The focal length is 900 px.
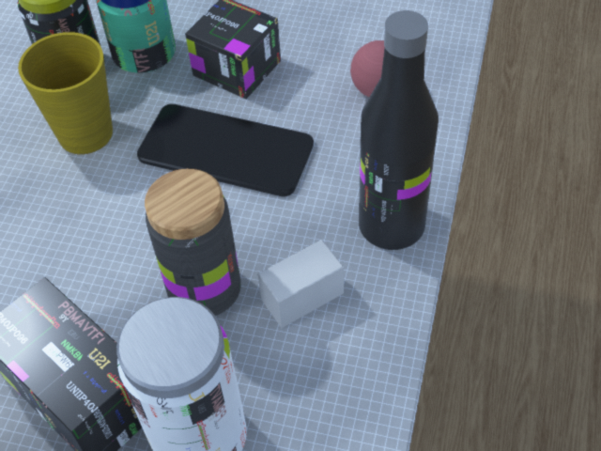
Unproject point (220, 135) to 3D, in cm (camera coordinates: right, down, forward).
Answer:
(-7.7, -8.6, 86.8)

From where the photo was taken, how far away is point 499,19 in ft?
6.843

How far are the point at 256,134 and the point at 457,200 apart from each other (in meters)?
0.980

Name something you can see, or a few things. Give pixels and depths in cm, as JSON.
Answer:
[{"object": "box", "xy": [234, 47], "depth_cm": 86.6}, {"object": "block", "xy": [301, 283], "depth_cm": 72.5}]

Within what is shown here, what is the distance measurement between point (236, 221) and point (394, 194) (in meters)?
0.163

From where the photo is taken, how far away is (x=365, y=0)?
0.988 m

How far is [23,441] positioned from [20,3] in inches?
16.12

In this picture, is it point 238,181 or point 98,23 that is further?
point 98,23

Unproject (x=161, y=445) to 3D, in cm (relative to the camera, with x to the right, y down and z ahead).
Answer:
(-9.7, 15.4, 62.8)

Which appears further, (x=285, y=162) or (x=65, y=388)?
(x=285, y=162)

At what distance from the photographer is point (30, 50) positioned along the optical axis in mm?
821

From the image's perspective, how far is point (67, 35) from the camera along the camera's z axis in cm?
83.0

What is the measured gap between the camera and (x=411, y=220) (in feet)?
2.499

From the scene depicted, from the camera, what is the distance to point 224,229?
0.682 m

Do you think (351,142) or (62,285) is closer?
(62,285)

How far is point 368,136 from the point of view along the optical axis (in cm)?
69.1

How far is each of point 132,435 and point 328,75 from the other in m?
0.419

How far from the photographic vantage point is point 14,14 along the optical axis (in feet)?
3.270
